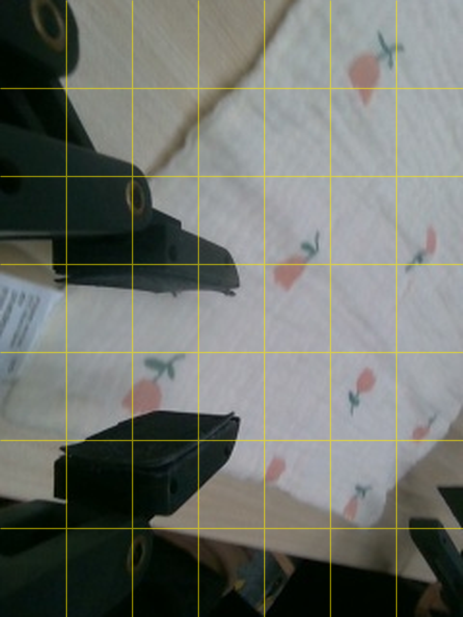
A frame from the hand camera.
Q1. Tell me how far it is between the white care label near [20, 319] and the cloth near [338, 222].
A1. Around 12.9 cm.

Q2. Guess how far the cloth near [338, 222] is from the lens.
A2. 18.0 cm, roughly.

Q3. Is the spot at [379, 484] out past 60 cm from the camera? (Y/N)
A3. N.

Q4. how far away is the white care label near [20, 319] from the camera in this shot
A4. 12.4 cm, roughly.

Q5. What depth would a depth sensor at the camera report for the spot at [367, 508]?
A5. That's 30.2 cm.

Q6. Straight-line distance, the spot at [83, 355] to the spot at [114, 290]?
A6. Roughly 2.5 cm in a straight line.

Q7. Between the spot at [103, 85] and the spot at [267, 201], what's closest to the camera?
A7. The spot at [103, 85] is in front.

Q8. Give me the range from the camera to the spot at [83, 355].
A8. Roughly 14.0 cm from the viewpoint.

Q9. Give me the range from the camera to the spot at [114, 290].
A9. 13.7 cm or so.

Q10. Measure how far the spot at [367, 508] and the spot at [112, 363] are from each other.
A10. I get 24.5 cm.

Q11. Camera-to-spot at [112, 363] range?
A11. That's 14.7 cm.

